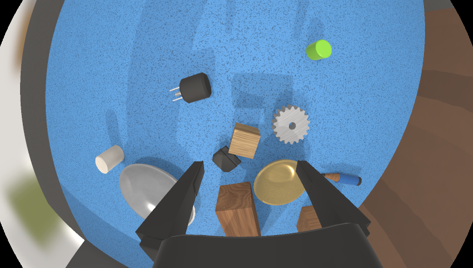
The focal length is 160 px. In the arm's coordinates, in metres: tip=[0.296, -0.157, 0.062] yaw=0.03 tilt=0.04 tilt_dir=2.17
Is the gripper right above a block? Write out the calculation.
Block: at (244, 140)
Going straight down, the gripper lands at: (248, 138)
Offset right in the picture ≈ -0.005 m
Offset up in the picture ≈ -0.003 m
Picture right, in the arm's axes = (cos(yaw), sin(yaw)) = (cos(0.03), sin(0.03)) = (1.000, 0.030)
Picture up, in the arm's axes = (-sin(yaw), cos(yaw)) = (-0.030, 1.000)
Move = offset right · picture right + offset up · picture up = -0.005 · (1.000, 0.030) + (-0.003) · (-0.030, 1.000) = (-0.005, -0.003) m
New position = tip + move = (0.296, -0.157) + (-0.005, -0.003) = (0.291, -0.160) m
Length of the move = √((-0.005)² + (-0.003)²) = 0.006 m
Lined up (within 0.02 m)? 0.006 < 0.02, so yes
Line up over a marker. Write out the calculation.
Marker: at (343, 178)
Going straight down, the gripper lands at: (248, 138)
Offset right in the picture ≈ 0.165 m
Offset up in the picture ≈ -0.078 m
Picture right, in the arm's axes = (cos(yaw), sin(yaw)) = (cos(0.03), sin(0.03)) = (1.000, 0.030)
Picture up, in the arm's axes = (-sin(yaw), cos(yaw)) = (-0.030, 1.000)
Move = offset right · picture right + offset up · picture up = 0.165 · (1.000, 0.030) + (-0.078) · (-0.030, 1.000) = (0.167, -0.073) m
New position = tip + move = (0.296, -0.157) + (0.167, -0.073) = (0.463, -0.230) m
Length of the move = √(0.167² + (-0.073)²) = 0.182 m
Already lined up (within 0.02 m)? 0.182 ≥ 0.02, so no
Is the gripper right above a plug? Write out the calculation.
Plug: at (225, 159)
Going straight down, the gripper lands at: (248, 138)
Offset right in the picture ≈ -0.030 m
Offset up in the picture ≈ -0.040 m
Picture right, in the arm's axes = (cos(yaw), sin(yaw)) = (cos(0.03), sin(0.03)) = (1.000, 0.030)
Picture up, in the arm's axes = (-sin(yaw), cos(yaw)) = (-0.030, 1.000)
Move = offset right · picture right + offset up · picture up = -0.030 · (1.000, 0.030) + (-0.040) · (-0.030, 1.000) = (-0.029, -0.041) m
New position = tip + move = (0.296, -0.157) + (-0.029, -0.041) = (0.267, -0.198) m
Length of the move = √((-0.029)² + (-0.041)²) = 0.050 m
Lined up (within 0.02 m)? 0.050 ≥ 0.02, so no
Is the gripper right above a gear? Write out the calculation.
Gear: at (294, 128)
Going straight down, the gripper lands at: (248, 138)
Offset right in the picture ≈ 0.059 m
Offset up in the picture ≈ 0.008 m
Picture right, in the arm's axes = (cos(yaw), sin(yaw)) = (cos(0.03), sin(0.03)) = (1.000, 0.030)
Picture up, in the arm's axes = (-sin(yaw), cos(yaw)) = (-0.030, 1.000)
Move = offset right · picture right + offset up · picture up = 0.059 · (1.000, 0.030) + 0.008 · (-0.030, 1.000) = (0.059, 0.010) m
New position = tip + move = (0.296, -0.157) + (0.059, 0.010) = (0.355, -0.147) m
Length of the move = √(0.059² + 0.010²) = 0.060 m
Lined up (within 0.02 m)? 0.060 ≥ 0.02, so no
